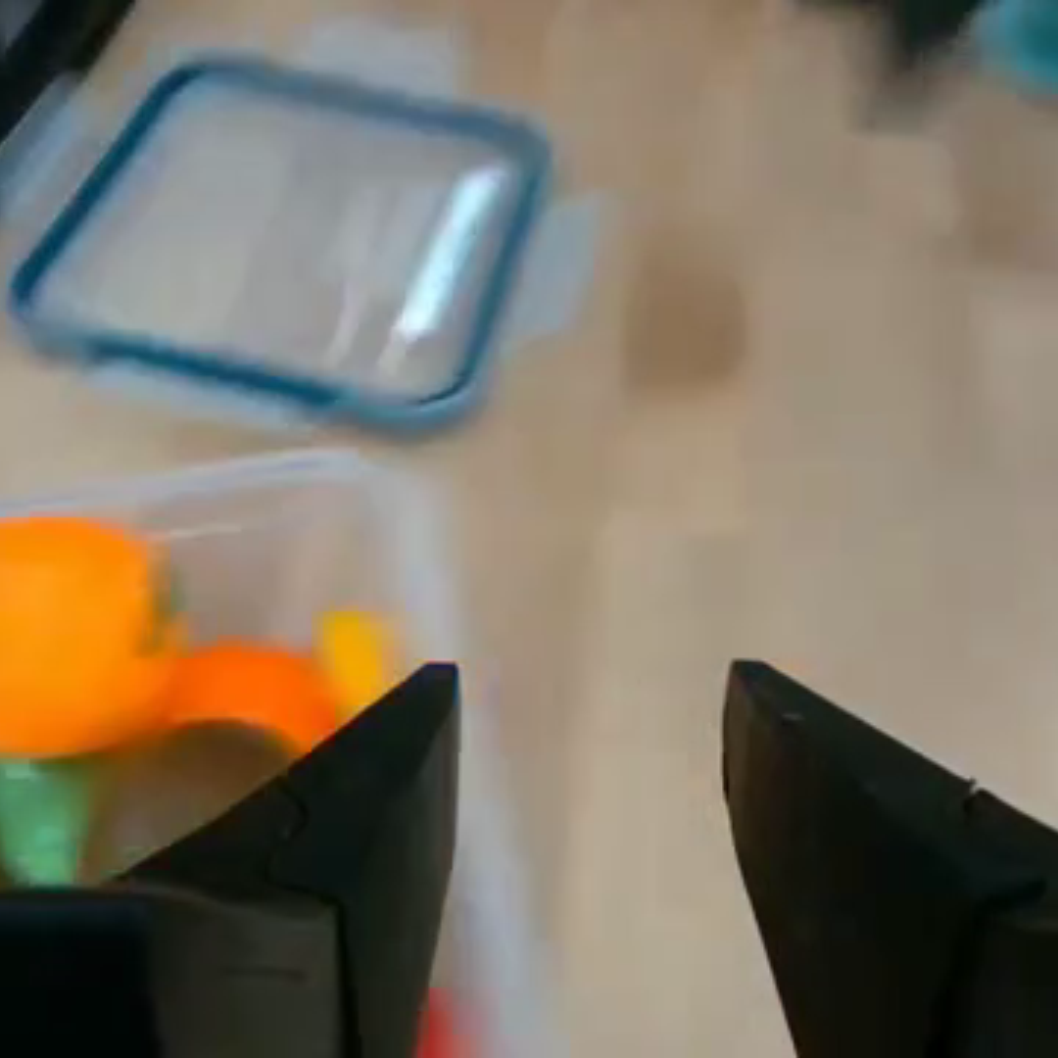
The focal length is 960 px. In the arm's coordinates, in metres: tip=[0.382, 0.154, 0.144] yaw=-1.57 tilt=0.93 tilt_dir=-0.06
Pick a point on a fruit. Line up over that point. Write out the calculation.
Fruit: pixel (39, 633)
Going straight down, the gripper lands at: (508, 948)
Gap right in the image: about -0.099 m
Gap up in the image: about 0.044 m
Image right, in the arm's axes = (cos(yaw), sin(yaw)) = (cos(-1.57), sin(-1.57)) = (0.001, -1.000)
Image up, in the arm's axes = (-sin(yaw), cos(yaw)) = (1.000, 0.001)
Move = gap right * image right + gap up * image up = -0.099 * (0.001, -1.000) + 0.044 * (1.000, 0.001) = (0.044, 0.099) m
New position = tip + move = (0.382, 0.154) + (0.044, 0.099) = (0.426, 0.253) m
Distance to move = sqrt(0.044^2 + 0.099^2) = 0.108 m
Lined up before moving (within 0.02 m)? 0.108 >= 0.02, so no
